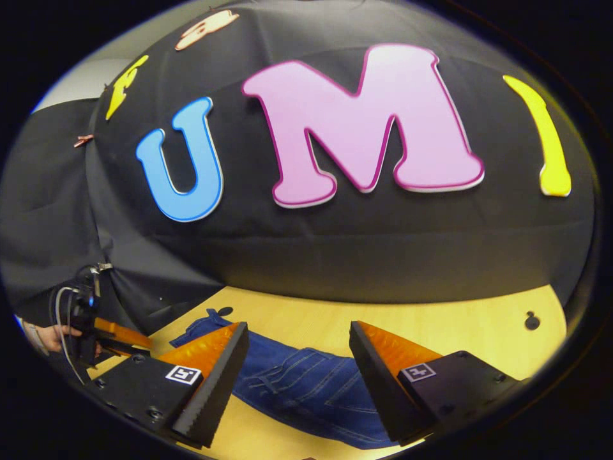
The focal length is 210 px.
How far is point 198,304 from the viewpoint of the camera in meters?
0.692

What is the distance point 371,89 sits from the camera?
0.229 m

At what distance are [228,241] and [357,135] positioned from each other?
1.333ft

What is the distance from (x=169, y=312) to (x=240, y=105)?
0.877 meters

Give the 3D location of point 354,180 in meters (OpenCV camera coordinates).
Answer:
(0.077, -0.090, 0.315)

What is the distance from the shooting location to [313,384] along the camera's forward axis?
0.959ft

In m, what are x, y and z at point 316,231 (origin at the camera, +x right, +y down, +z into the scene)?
(0.019, 0.004, 0.397)

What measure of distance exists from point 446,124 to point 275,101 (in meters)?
0.279

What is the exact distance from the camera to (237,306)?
610 millimetres

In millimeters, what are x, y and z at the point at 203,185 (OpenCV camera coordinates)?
(-229, -115, 406)

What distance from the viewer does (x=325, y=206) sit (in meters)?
0.359

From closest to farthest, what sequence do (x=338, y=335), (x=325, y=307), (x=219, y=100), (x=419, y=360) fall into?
(x=419, y=360) < (x=219, y=100) < (x=338, y=335) < (x=325, y=307)

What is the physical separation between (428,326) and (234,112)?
2.164 feet

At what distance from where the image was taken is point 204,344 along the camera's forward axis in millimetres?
100

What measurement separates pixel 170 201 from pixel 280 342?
19.99 inches

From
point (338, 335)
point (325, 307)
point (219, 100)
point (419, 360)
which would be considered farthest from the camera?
point (325, 307)

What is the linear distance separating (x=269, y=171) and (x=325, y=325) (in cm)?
43.2

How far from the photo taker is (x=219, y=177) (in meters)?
0.385

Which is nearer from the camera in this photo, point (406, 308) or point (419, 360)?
point (419, 360)

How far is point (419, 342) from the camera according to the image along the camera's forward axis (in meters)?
0.323

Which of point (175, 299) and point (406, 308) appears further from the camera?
point (175, 299)

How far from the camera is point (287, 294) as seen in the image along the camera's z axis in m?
0.592

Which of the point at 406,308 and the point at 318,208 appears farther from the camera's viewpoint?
the point at 406,308
